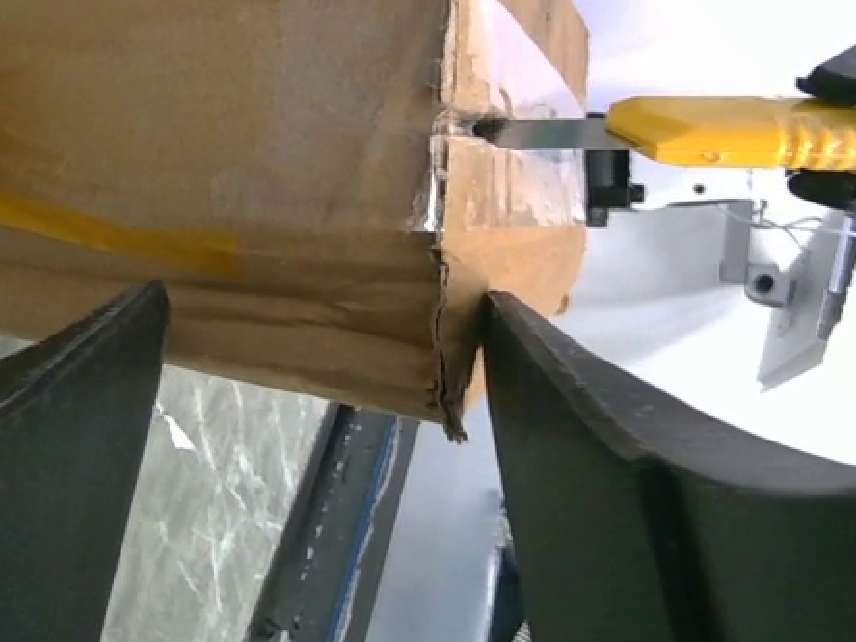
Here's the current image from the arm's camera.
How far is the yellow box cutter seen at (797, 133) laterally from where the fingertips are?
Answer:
right: 8.5 cm
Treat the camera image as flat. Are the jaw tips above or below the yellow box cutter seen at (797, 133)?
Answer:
below
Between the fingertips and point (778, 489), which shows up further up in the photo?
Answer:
the fingertips
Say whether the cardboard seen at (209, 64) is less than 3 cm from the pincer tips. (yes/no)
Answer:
no
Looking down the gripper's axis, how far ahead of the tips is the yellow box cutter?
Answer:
1.5 cm
